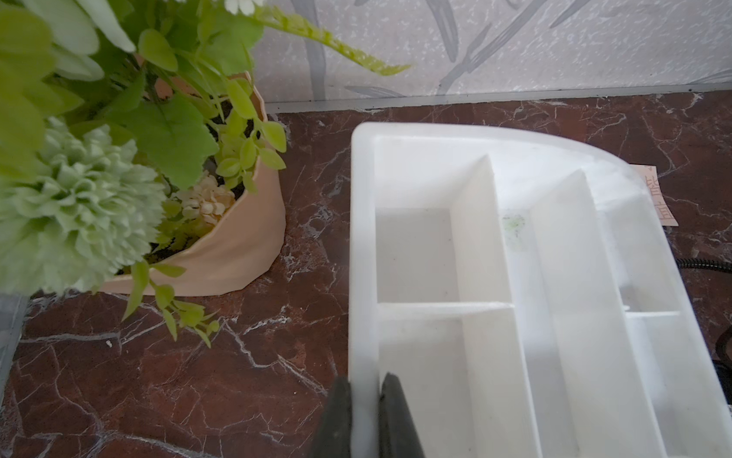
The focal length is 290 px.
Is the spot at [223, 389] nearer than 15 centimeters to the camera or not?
No

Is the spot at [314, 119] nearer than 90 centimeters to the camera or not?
Yes

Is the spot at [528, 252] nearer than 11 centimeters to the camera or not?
No

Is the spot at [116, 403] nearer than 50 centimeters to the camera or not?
Yes

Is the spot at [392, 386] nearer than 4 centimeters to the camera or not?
No

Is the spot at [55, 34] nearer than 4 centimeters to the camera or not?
No

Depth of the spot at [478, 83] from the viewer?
~48.3 centimeters

